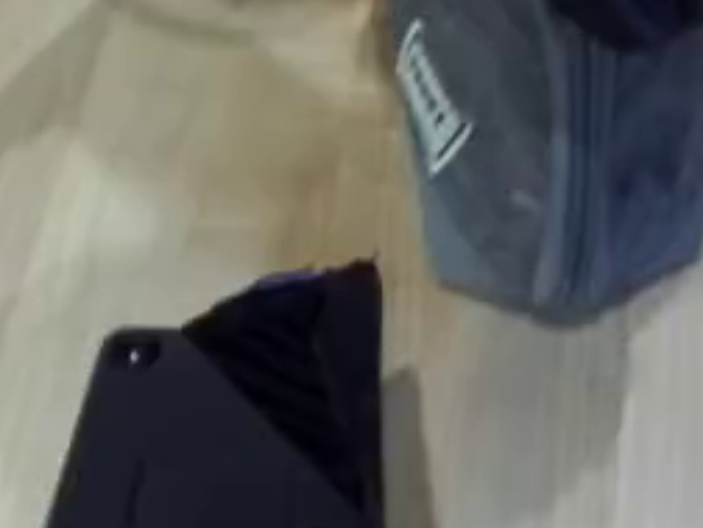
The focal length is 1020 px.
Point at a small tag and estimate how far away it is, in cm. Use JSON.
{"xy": [439, 121], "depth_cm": 26.5}
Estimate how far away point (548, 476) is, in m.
0.26
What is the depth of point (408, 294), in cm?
29.2
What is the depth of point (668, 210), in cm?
25.5
